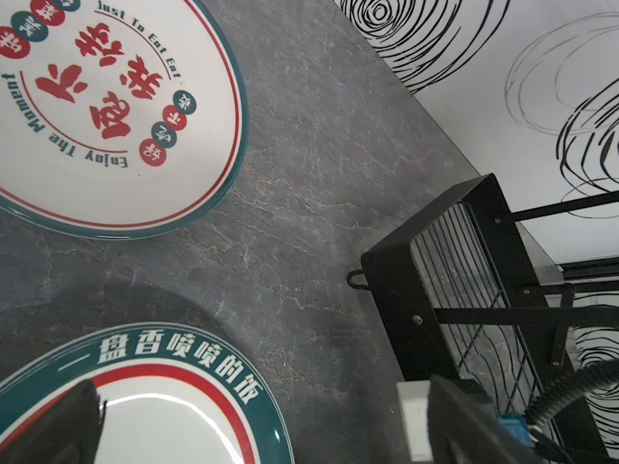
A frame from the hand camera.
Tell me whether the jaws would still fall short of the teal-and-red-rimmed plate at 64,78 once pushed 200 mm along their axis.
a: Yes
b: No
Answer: b: No
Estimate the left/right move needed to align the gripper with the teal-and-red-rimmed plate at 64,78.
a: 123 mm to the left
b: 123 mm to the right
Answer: a: 123 mm to the left
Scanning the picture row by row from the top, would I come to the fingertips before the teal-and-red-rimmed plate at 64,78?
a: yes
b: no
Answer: b: no
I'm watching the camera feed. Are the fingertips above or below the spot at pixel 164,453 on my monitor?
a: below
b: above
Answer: b: above
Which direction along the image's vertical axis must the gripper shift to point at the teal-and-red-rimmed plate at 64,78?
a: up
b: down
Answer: a: up
